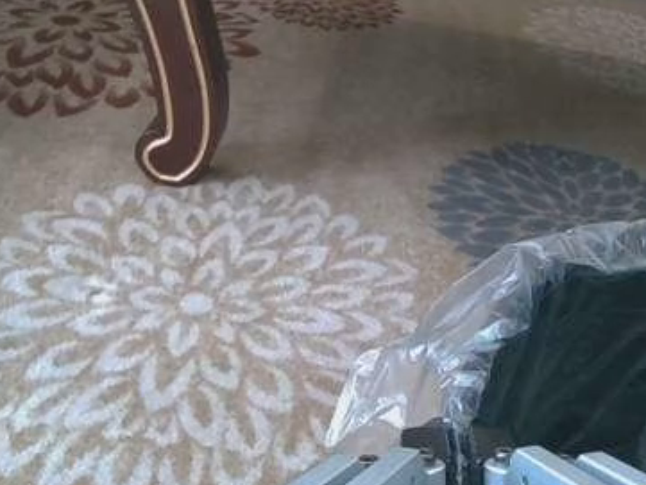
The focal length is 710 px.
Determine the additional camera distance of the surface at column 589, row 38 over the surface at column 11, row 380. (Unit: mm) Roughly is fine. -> roughly 752 mm
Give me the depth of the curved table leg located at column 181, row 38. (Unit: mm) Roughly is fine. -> roughly 742 mm
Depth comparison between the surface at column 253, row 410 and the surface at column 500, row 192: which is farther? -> the surface at column 500, row 192
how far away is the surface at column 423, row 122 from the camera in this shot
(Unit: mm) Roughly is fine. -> roughly 1022 mm
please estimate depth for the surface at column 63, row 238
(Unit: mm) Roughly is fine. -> roughly 757 mm
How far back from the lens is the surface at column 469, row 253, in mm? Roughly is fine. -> roughly 792 mm
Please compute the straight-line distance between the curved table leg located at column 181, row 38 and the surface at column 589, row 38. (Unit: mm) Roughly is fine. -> roughly 935 mm
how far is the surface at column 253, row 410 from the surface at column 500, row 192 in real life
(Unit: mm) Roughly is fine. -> roughly 459 mm
